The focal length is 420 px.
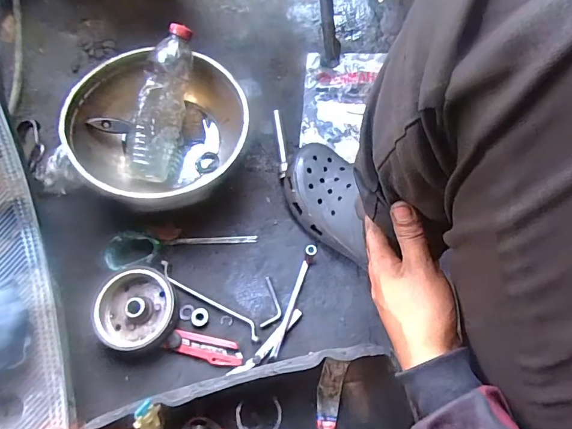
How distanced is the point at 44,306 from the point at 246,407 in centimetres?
27.9

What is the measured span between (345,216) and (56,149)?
1.454 ft

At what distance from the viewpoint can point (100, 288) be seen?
58.2 cm

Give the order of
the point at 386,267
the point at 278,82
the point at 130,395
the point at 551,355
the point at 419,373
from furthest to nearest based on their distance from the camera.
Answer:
the point at 278,82 → the point at 130,395 → the point at 386,267 → the point at 419,373 → the point at 551,355

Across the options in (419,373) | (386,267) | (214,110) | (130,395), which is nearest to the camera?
(419,373)

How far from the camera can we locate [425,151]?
0.25 meters

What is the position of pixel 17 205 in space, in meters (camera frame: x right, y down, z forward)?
(-0.337, -0.011, 0.524)

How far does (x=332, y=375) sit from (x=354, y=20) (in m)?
0.60

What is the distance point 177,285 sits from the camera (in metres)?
0.61

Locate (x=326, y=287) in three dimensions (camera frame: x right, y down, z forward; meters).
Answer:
(0.060, 0.108, 0.620)

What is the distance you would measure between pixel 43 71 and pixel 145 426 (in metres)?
0.59

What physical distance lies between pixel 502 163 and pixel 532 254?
0.168 feet

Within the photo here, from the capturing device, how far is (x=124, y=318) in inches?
23.12

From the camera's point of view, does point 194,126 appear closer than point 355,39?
Yes

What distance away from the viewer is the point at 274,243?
62.8 centimetres

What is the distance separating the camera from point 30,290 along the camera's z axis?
0.49 meters

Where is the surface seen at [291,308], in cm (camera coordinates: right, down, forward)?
(0.7, 13.6, 60.6)

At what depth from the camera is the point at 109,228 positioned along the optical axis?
0.61 m

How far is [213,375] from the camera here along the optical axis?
0.60 meters

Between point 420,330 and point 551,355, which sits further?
point 420,330

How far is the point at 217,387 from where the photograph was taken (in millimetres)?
444

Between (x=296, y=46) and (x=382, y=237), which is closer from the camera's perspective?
(x=382, y=237)

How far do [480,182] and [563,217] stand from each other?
0.140 ft
